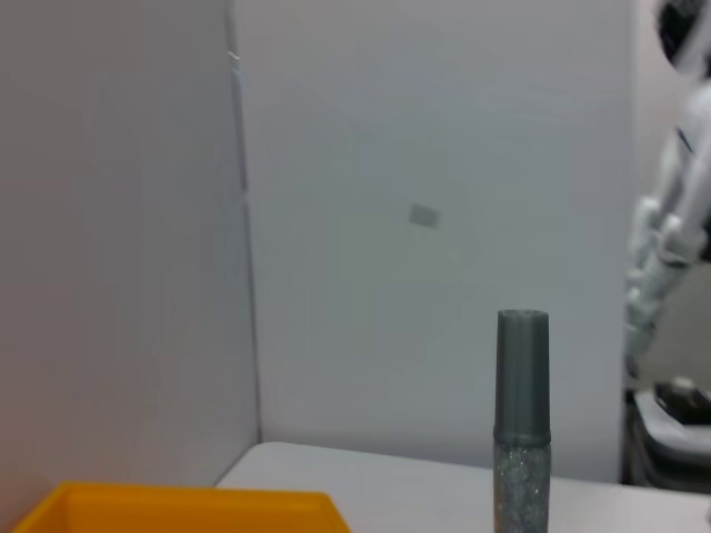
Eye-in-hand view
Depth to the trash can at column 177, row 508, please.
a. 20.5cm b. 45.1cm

b. 45.1cm

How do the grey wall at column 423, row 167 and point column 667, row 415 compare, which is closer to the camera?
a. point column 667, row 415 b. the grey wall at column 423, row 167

b. the grey wall at column 423, row 167

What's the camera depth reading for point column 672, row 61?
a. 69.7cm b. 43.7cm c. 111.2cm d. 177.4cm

d. 177.4cm

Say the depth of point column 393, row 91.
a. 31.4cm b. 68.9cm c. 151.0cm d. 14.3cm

b. 68.9cm

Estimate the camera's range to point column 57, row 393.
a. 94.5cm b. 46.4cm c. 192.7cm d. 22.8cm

b. 46.4cm

